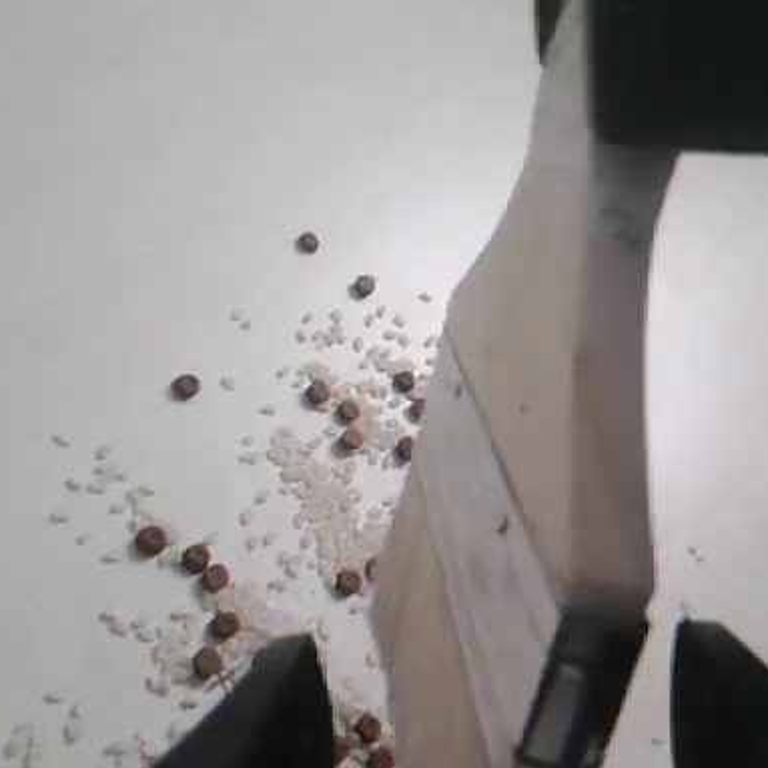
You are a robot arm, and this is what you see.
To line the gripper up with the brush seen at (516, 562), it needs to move 0.2 cm right.
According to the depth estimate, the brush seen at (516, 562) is 11.7 cm from the camera.
